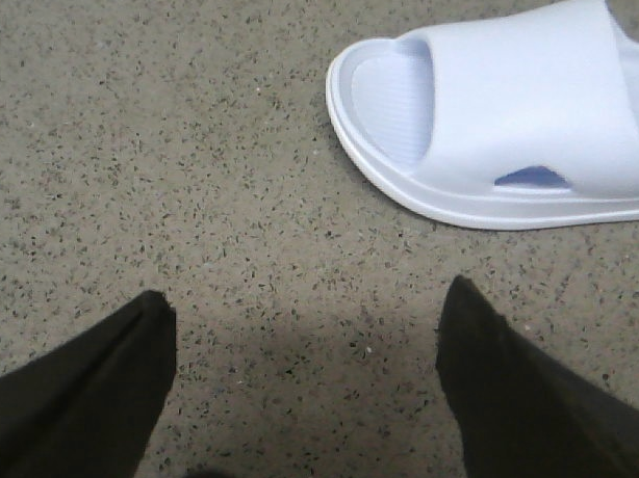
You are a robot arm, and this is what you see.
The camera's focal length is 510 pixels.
distance from camera to pixel column 510, row 294?
22.7 cm.
Which one is farther, camera-wise: pixel column 126, row 266 or pixel column 93, row 83?
Pixel column 93, row 83.
Tell me whether pixel column 231, row 435 is closer to the camera than pixel column 410, row 65.
Yes.
Next, the distance between pixel column 419, row 338 and pixel column 93, row 83.
21.7 cm.
Less than 10 cm between the lens and pixel column 561, row 228?
No.
What depth does the camera see pixel column 419, row 338 at?
21.9 cm.
